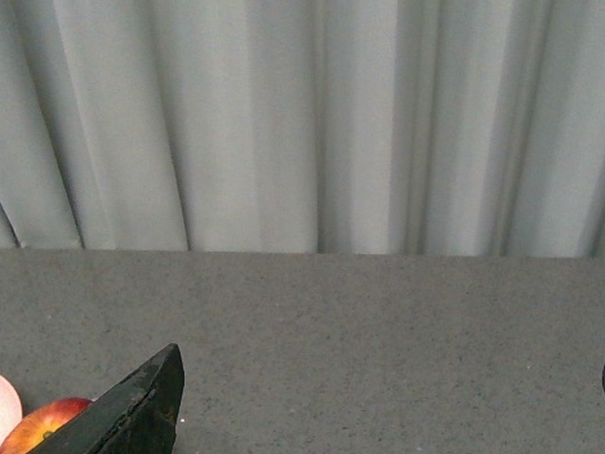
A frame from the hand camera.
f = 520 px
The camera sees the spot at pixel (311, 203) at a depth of 67 centimeters.
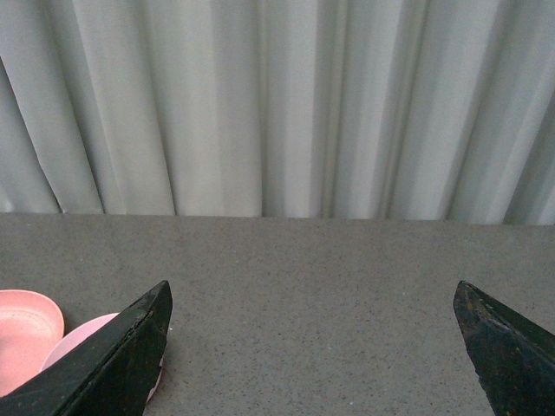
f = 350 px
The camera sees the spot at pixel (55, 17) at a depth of 52 centimeters.
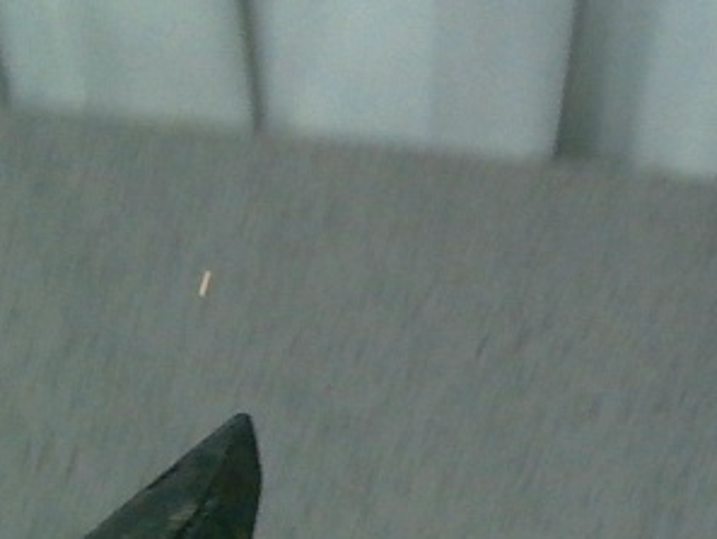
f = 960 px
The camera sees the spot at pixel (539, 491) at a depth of 38 centimeters.
